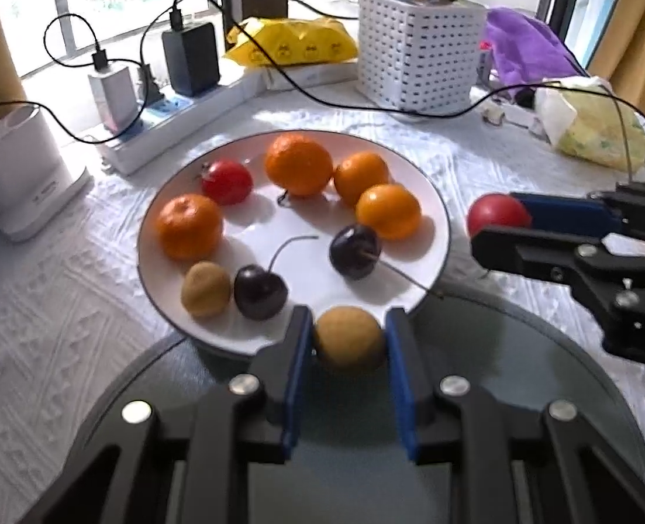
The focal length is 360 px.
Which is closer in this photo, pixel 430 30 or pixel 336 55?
pixel 430 30

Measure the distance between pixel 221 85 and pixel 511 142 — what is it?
0.288 meters

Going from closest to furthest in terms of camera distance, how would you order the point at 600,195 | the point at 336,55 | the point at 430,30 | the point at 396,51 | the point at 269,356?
the point at 269,356
the point at 600,195
the point at 430,30
the point at 396,51
the point at 336,55

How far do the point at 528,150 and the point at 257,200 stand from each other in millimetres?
250

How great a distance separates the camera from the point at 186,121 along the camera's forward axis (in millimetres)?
292

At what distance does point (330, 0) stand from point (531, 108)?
1880 mm

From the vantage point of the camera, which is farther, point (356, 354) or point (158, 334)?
point (158, 334)

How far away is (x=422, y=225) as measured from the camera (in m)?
0.203

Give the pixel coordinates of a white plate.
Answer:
(431,203)

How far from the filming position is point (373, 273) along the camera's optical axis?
197 mm

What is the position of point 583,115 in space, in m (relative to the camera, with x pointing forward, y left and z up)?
(0.250, -0.244, 0.133)

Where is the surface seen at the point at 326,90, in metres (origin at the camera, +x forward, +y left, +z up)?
(0.350, -0.003, 0.180)

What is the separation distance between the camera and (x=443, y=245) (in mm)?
177

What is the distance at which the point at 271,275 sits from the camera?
0.558ft

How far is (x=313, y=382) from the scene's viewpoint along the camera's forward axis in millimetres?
166

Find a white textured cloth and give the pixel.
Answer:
[27,320]

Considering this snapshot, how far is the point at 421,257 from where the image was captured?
0.191 metres

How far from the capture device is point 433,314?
0.188 metres

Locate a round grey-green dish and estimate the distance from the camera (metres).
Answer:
[553, 337], 0.174 metres

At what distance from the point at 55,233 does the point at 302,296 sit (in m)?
0.208

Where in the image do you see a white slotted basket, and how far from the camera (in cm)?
(418, 50), 25.2 cm
